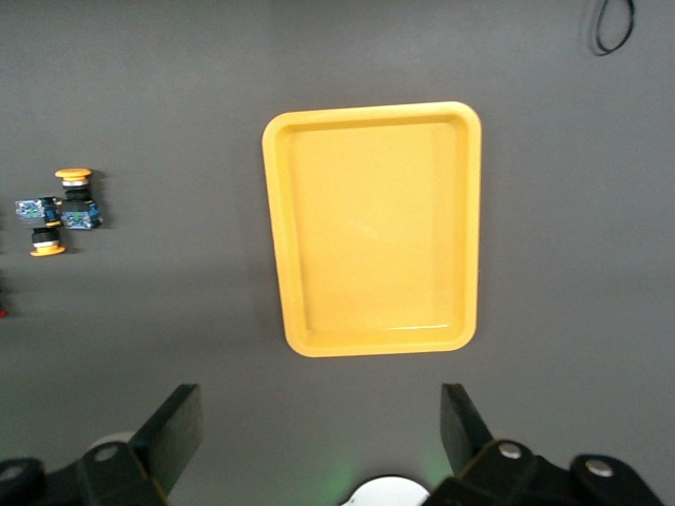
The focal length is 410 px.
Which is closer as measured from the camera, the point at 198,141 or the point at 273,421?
the point at 198,141

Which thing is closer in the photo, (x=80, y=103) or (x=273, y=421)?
(x=80, y=103)

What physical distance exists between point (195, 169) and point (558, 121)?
1.558 feet

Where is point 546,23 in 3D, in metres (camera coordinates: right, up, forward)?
(0.246, 0.276, 0.482)

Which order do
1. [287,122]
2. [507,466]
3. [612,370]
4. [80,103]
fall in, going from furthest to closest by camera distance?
[612,370] > [80,103] > [287,122] > [507,466]

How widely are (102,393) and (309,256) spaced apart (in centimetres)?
41.6

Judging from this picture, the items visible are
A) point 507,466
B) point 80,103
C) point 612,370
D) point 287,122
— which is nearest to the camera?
point 507,466

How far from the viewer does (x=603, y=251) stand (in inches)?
22.04

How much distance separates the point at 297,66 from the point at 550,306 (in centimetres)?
47.7

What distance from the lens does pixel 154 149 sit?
0.541m

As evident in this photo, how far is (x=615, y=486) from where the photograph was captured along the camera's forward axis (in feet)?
0.291

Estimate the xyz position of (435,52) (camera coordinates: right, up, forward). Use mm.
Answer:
(115, 247, 495)

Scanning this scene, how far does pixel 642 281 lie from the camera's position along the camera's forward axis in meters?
0.570

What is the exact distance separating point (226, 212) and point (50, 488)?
1.590 feet

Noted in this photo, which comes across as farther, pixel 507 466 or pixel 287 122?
pixel 287 122

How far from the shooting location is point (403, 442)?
26.08 inches

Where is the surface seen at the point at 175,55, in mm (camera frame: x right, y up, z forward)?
(-206, 249, 506)

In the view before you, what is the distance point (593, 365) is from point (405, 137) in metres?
0.444

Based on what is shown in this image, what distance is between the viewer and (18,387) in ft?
2.157

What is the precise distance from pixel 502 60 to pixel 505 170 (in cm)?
13.4

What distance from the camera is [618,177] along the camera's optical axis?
1.740 ft

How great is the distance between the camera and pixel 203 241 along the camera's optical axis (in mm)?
576

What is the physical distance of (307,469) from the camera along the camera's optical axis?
68.5 cm
